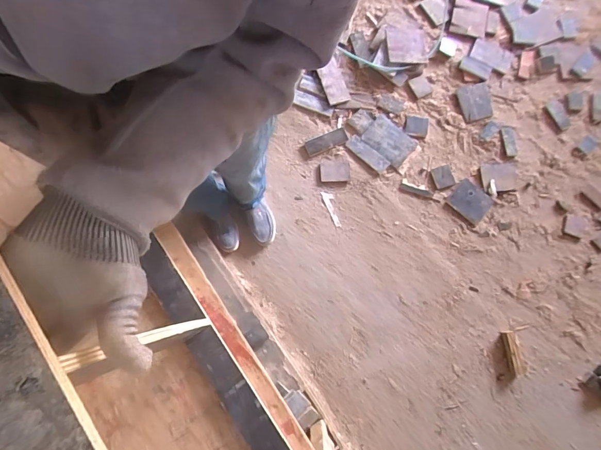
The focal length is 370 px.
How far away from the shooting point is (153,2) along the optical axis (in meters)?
0.242

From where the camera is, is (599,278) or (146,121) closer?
(146,121)

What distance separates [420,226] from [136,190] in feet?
4.261

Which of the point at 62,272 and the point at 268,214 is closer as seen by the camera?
the point at 62,272

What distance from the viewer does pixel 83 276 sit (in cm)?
26.6

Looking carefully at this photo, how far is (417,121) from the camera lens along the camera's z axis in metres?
1.487

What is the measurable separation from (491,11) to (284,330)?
1.515m

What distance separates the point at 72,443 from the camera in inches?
8.63

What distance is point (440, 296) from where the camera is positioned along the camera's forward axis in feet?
4.648

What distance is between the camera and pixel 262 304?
54.62 inches

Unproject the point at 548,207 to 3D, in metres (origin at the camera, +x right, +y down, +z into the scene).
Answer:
(0.886, -0.064, 1.326)

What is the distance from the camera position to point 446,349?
4.543 feet

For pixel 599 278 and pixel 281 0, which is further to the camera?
pixel 599 278

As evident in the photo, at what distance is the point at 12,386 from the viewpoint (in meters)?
0.223

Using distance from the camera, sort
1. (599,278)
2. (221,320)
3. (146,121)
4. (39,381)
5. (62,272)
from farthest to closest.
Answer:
(599,278), (221,320), (146,121), (62,272), (39,381)

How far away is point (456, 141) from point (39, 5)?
1480 millimetres

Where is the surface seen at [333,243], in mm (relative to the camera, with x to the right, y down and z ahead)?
(129, 73, 1440)

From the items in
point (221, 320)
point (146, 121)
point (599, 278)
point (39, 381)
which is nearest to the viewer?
point (39, 381)

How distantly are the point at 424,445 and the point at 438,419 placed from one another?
0.331 ft

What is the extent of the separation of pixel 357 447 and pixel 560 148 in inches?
51.34

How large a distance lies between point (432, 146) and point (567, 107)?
504 millimetres

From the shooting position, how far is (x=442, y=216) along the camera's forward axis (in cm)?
145.0

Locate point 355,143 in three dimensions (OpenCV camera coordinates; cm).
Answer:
(22.1, -32.9, 149.3)
